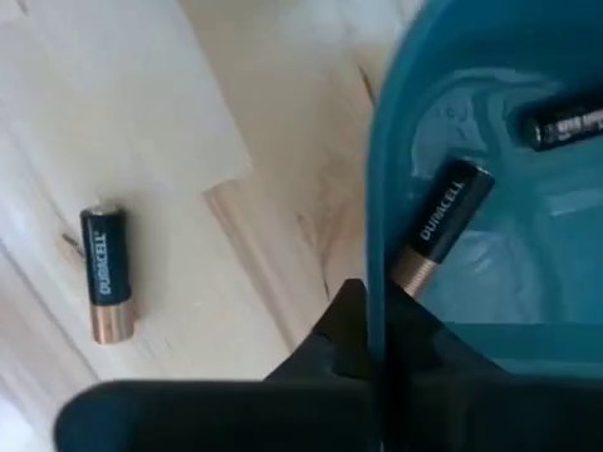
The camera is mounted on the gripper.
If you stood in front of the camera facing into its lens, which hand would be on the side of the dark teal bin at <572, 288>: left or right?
left
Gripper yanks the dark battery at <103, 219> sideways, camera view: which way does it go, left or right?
right
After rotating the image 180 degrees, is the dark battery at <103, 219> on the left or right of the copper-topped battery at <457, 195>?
right
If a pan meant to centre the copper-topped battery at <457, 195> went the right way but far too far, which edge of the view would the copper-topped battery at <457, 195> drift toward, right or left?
left
